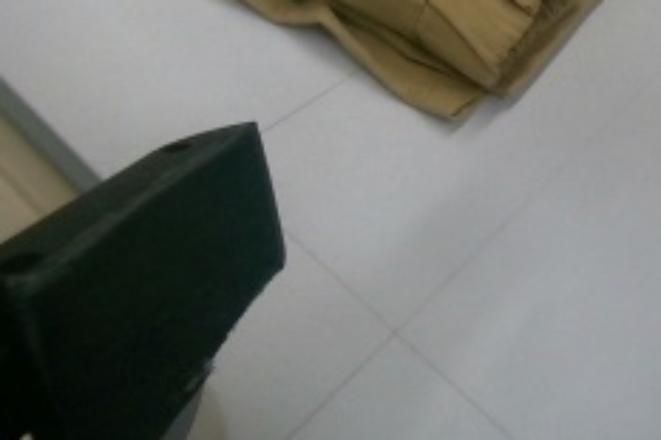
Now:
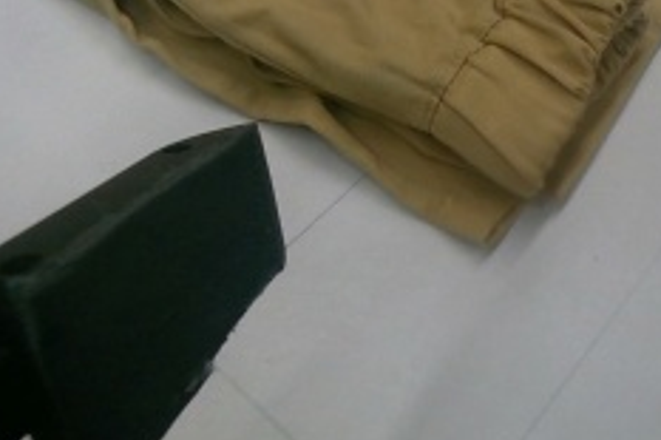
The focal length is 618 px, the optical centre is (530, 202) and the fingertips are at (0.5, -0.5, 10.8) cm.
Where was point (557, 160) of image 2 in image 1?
[510, 66]
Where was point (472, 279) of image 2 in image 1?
[440, 143]
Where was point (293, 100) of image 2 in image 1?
[309, 10]
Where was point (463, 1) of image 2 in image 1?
out of view
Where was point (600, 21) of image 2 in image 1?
out of view
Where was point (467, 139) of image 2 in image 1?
[443, 32]
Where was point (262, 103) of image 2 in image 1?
[283, 11]
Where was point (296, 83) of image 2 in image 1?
out of view
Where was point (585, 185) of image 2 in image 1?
[531, 93]
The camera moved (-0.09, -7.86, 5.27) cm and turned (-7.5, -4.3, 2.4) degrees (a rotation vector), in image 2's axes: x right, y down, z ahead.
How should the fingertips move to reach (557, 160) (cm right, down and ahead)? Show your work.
Same point in image 1: (510, 66)
Lens distortion: small
With the camera's turn undone = (510, 66) rotated by (7.5, 4.3, -2.4) degrees = (549, -22)
Shift in y = -22 - 160 = -182 px
Pixels from centre = -22 - 202 = -224 px
Depth = (focal length × move down - pixels from centre × move ahead) / shift = (618 × (-7.86) - (-224) × 5.27) / (-182) = (-4857.48 - (-1180.48)) / (-182) = -3677 / (-182) = 20.2 cm
Right of the camera = (x - centre x) × depth / focal length = (557 - 530) × 20.2 / 618 = 0.9 cm
Down from the camera = (y - centre y) × depth / focal length = (160 - 202) × 20.2 / 618 = -1.4 cm
From the fingertips = (right, down, depth) - fingertips = (0.9, -1.4, 20.2) - (0.5, -0.5, 10.8) = (0.4, -0.9, 9.4) cm
Would closing now pinch that exact spot? no
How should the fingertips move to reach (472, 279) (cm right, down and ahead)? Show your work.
Same point in image 1: (440, 143)
Lens distortion: small
With the camera's turn undone = (440, 143) rotated by (7.5, 4.3, -2.4) degrees = (481, 64)
Shift in y = 64 - 279 = -215 px
Pixels from centre = 64 - 202 = -138 px
Depth = (focal length × move down - pixels from centre × move ahead) / shift = (618 × (-7.86) - (-138) × 5.27) / (-215) = (-4857.48 - (-727.26)) / (-215) = -4130.22 / (-215) = 19.2 cm
Right of the camera = (x - centre x) × depth / focal length = (472 - 530) × 19.2 / 618 = -1.8 cm
Down from the camera = (y - centre y) × depth / focal length = (279 - 202) × 19.2 / 618 = 2.4 cm
From the fingertips = (right, down, depth) - fingertips = (-1.8, 2.4, 19.2) - (0.5, -0.5, 10.8) = (-2.3, 2.9, 8.4) cm
Would closing now pinch that exact spot? no
